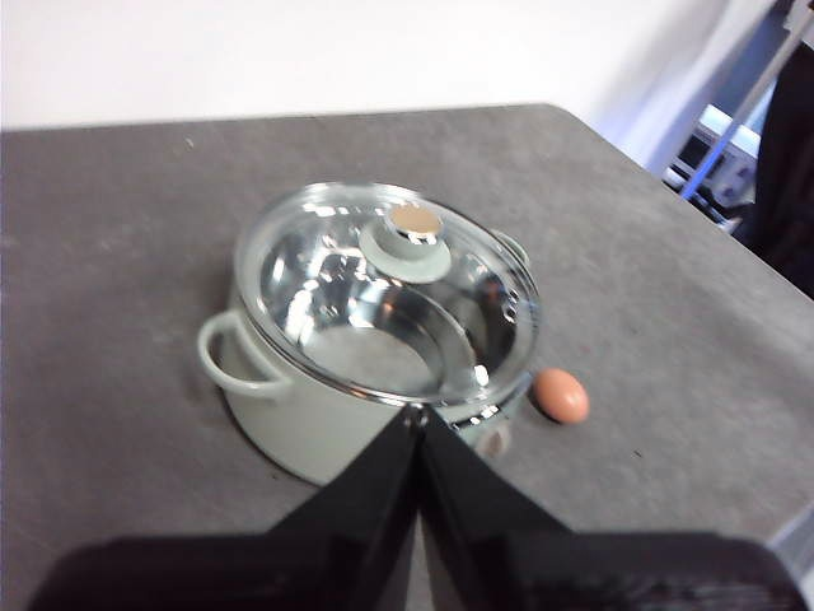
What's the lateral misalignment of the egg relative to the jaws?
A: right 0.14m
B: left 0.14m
A

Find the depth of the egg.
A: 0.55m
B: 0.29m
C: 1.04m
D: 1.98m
A

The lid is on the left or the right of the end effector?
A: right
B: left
B

